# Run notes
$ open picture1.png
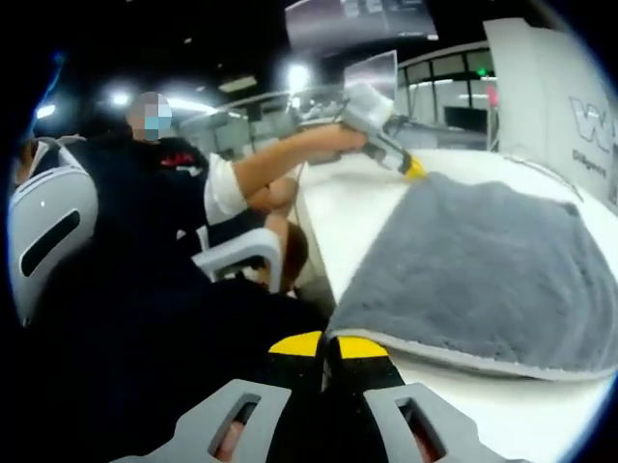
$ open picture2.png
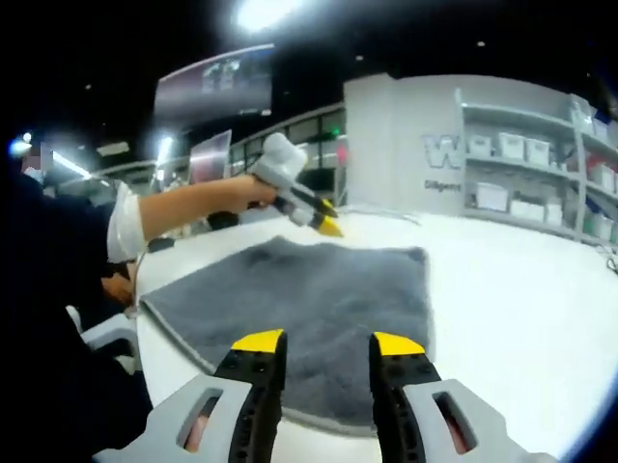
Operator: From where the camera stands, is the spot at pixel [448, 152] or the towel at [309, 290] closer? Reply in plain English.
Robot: The towel at [309, 290] is in front.
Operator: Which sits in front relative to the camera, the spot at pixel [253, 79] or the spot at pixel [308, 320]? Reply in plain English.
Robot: The spot at pixel [308, 320] is the nearer one.
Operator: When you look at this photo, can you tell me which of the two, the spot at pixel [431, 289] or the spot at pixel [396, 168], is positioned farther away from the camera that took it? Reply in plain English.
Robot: Looks like the spot at pixel [396, 168].
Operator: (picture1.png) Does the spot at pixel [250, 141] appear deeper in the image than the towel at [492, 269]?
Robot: Yes.
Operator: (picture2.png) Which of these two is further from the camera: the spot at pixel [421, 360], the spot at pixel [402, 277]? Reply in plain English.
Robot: The spot at pixel [402, 277], by depth.
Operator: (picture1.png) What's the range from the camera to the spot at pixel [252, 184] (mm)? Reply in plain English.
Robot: Looks like 334mm.
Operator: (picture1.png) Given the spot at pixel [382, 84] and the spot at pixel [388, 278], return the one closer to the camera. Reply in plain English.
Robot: Should be the spot at pixel [388, 278].
